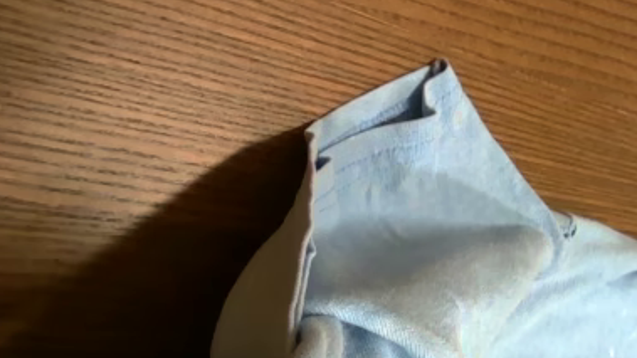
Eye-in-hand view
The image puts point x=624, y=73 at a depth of 27 cm.
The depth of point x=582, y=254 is 25 cm.
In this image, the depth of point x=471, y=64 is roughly 22 cm.
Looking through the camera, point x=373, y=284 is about 18 cm away.
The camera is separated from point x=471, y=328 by 19 cm.
